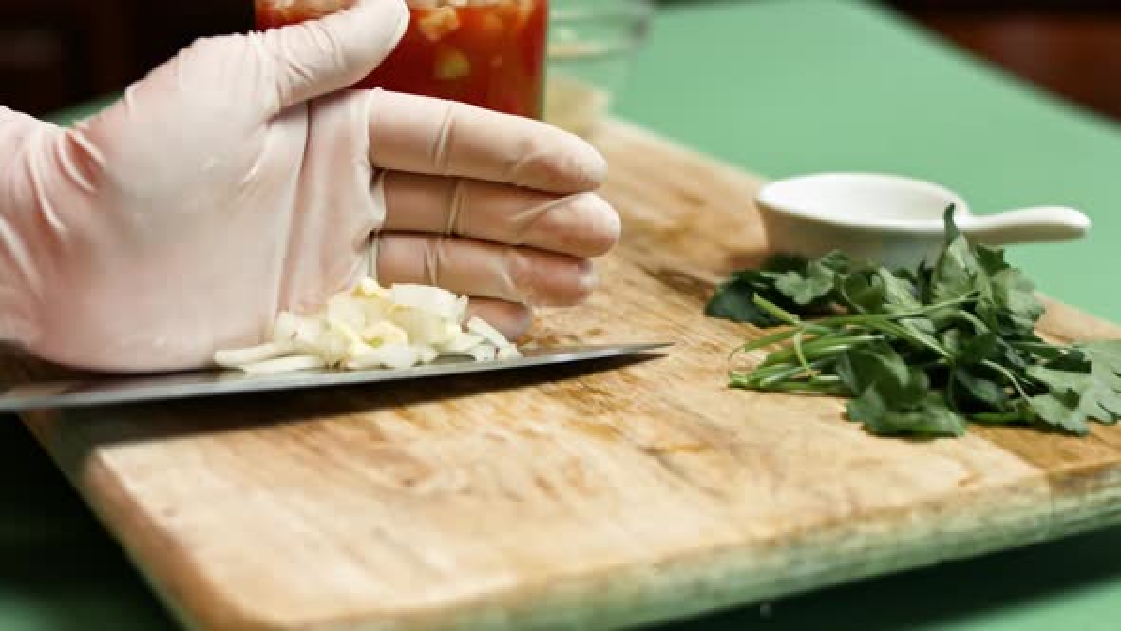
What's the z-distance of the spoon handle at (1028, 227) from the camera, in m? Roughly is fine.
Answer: 0.95 meters.
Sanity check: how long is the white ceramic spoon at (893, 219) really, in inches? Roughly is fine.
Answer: 5 inches.
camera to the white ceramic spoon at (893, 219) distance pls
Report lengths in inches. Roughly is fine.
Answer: 41 inches.
